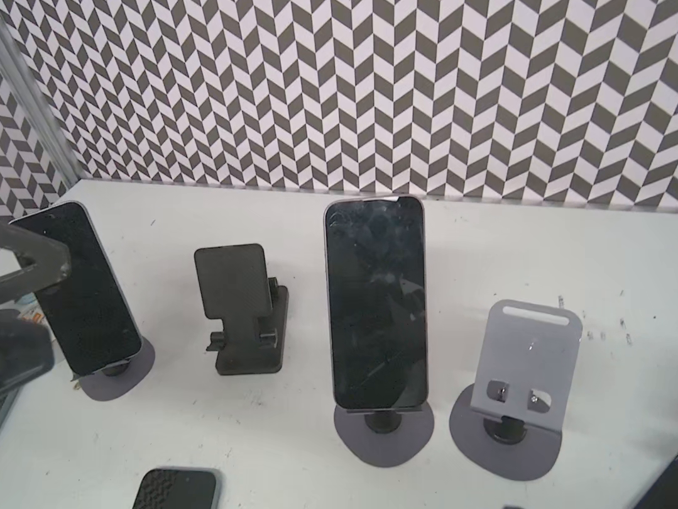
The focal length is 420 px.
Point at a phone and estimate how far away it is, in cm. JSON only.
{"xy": [375, 227], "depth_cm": 29.0}
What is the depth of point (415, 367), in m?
0.303
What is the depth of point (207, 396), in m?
0.421
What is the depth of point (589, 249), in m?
0.464
